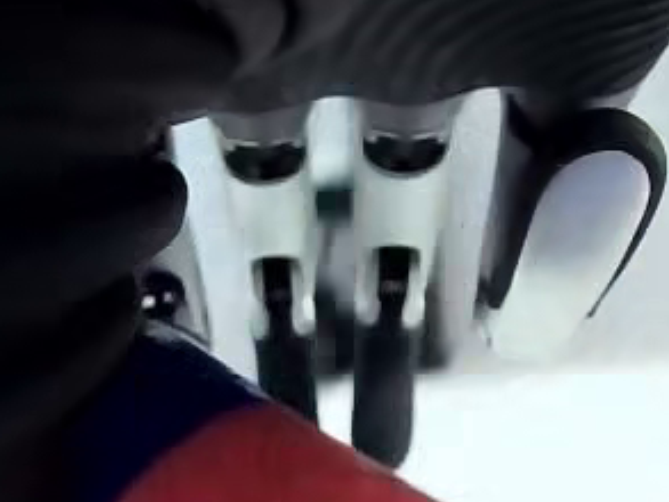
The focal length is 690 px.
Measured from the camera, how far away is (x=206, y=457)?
0.246ft

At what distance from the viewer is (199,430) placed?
0.08 metres

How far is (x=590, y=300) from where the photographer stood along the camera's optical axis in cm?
11.1

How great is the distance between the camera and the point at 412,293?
0.473 feet

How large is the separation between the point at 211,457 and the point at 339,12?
0.05 m

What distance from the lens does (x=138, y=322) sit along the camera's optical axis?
81 mm

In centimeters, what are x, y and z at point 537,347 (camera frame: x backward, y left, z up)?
(-11.9, -3.6, -1.7)

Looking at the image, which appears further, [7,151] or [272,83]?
[272,83]

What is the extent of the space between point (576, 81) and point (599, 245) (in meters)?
0.03

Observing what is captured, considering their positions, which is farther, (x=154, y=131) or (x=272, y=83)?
(x=272, y=83)

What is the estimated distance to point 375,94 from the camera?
87 millimetres

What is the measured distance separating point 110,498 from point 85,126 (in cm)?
4.3

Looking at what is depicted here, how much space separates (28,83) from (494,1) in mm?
46

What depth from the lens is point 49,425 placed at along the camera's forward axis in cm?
6.8

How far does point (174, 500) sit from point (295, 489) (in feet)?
0.04

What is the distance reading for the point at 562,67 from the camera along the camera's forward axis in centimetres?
8.4

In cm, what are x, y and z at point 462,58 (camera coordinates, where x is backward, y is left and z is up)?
(-8.1, -1.4, 2.1)

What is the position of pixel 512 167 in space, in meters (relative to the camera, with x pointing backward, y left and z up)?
(-0.099, -0.025, 0.011)

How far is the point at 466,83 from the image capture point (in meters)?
0.09
